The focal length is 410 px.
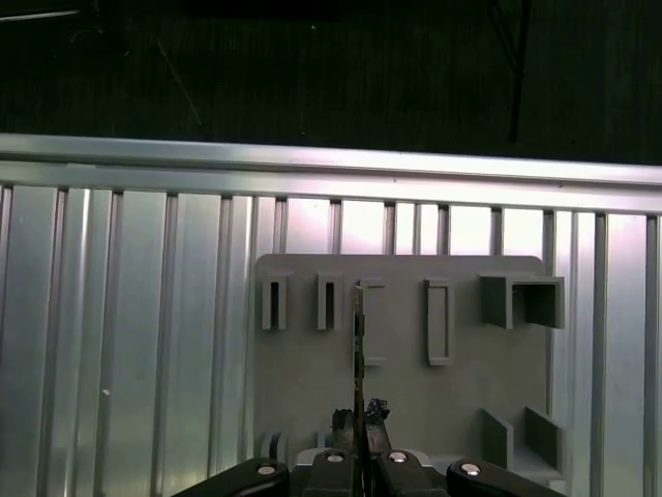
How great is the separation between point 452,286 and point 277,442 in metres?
0.16

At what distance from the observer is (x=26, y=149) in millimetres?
289

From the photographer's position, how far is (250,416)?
0.954 feet

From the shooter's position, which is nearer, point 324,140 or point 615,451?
point 615,451

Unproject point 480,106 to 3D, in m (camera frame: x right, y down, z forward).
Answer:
(0.418, -0.411, 1.138)

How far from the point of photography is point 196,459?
28.9 cm

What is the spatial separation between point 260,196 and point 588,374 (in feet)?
0.90

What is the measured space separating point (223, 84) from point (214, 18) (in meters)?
0.19

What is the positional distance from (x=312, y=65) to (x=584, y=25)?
31.20 inches

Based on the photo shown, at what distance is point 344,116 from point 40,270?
0.96 meters

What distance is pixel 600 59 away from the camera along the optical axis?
1.16 m

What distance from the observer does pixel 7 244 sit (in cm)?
28.9

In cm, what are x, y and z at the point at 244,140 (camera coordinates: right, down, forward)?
(-23.9, -31.1, 112.7)

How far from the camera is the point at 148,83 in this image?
112.9 centimetres

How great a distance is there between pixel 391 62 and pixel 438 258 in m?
1.01

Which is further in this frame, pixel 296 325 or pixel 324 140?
pixel 324 140

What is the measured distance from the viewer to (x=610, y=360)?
11.71 inches

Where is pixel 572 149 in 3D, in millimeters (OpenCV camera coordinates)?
(678, -290, 1139)

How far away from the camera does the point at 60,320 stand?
0.947 ft

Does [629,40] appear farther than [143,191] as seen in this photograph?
Yes

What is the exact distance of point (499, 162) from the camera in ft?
0.99
